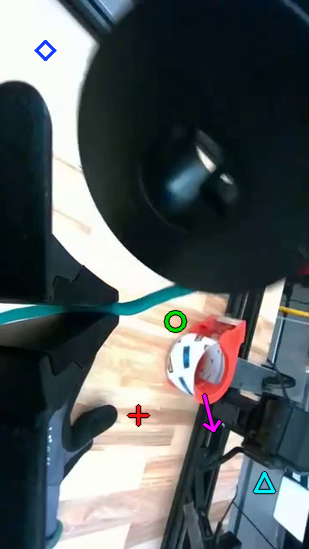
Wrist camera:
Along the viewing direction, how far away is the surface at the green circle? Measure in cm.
Approximately 40.5 centimeters.
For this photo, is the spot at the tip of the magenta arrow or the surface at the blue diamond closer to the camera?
The surface at the blue diamond.
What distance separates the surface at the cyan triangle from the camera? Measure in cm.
Approximately 232.3 centimeters.
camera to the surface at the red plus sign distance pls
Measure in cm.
Approximately 37.2 centimeters.
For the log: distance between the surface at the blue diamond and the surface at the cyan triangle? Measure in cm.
Approximately 302.9 centimeters.
